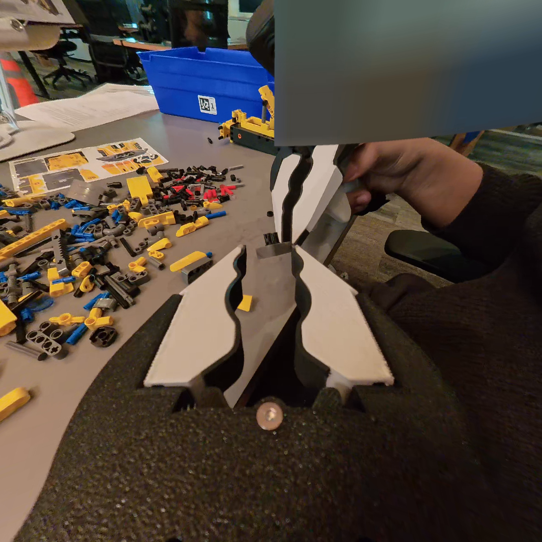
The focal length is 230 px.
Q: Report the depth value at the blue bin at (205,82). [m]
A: 0.449m.
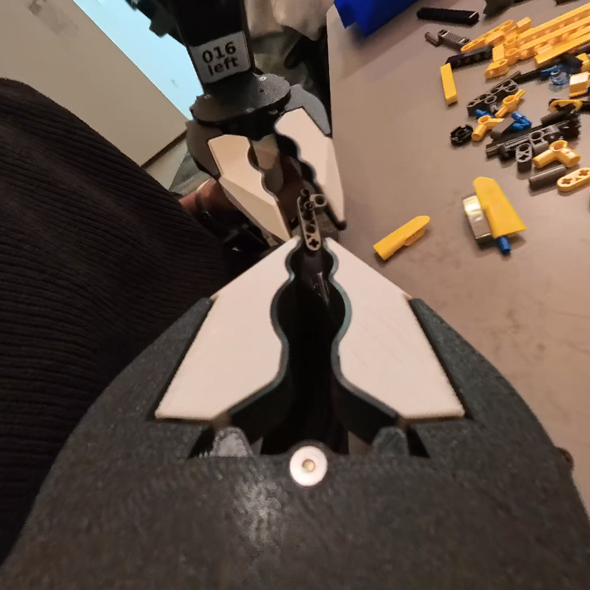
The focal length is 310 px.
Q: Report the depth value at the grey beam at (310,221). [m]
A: 0.140m.
